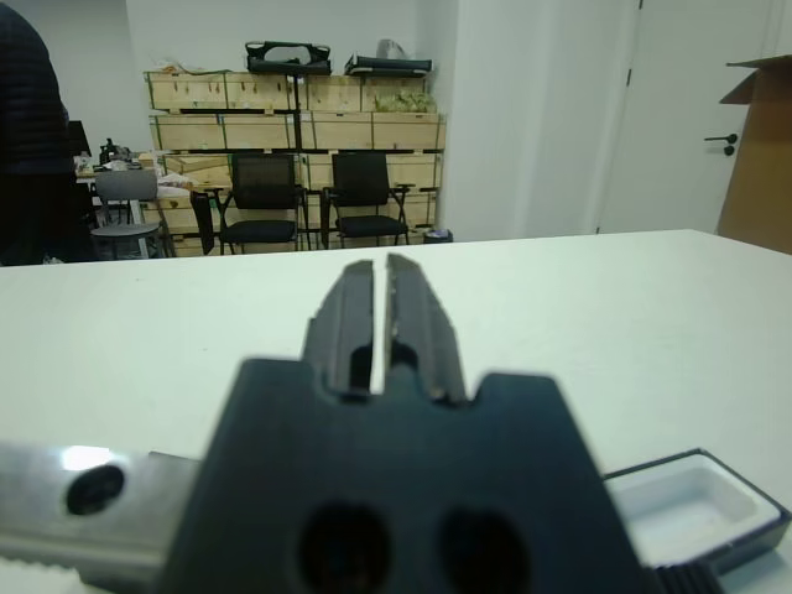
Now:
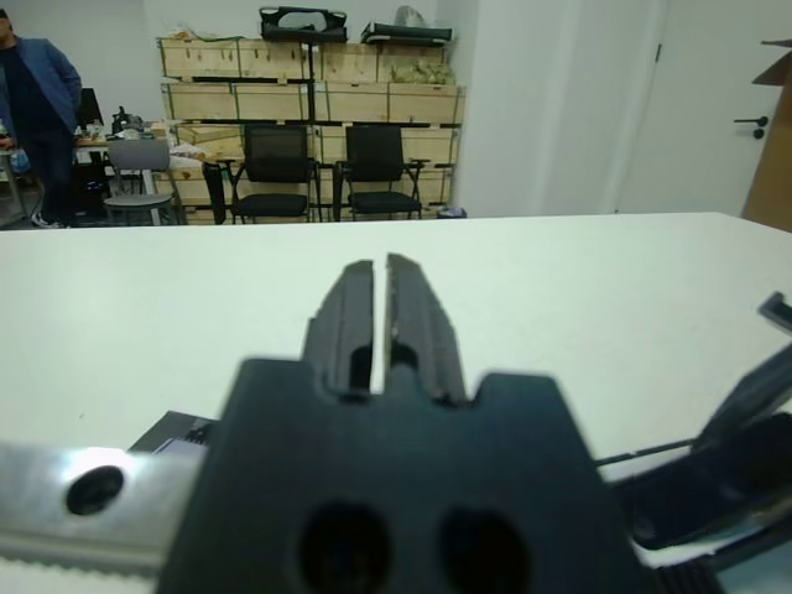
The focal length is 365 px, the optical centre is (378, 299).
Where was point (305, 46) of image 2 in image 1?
[290, 78]
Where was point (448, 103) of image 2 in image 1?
[430, 130]
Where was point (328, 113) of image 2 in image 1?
[314, 141]
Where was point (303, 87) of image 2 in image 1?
[290, 117]
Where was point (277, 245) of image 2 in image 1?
[264, 274]
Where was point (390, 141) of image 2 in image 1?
[375, 167]
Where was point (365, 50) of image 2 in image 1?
[349, 81]
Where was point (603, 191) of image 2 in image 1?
[583, 209]
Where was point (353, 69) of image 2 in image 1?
[337, 100]
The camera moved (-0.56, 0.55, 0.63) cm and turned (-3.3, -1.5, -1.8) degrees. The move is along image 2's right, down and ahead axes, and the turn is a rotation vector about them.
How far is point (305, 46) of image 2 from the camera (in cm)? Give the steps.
Match in image 1: (290, 78)
Lens distortion: small
Without the rotation = (290, 78) rotated by (3.3, 1.5, 1.8) degrees = (304, 47)
Disparity in x = 304 − 305 = -1 px, too small to triangulate
Depth by eye ≈ 242.9 cm
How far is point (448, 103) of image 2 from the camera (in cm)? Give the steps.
Match in image 1: (430, 130)
Lens distortion: small
Without the rotation = (430, 130) rotated by (3.3, 1.5, 1.8) degrees = (447, 105)
Disparity in y = 105 − 103 = 2 px, too small to triangulate
Depth by eye ≈ 251.3 cm
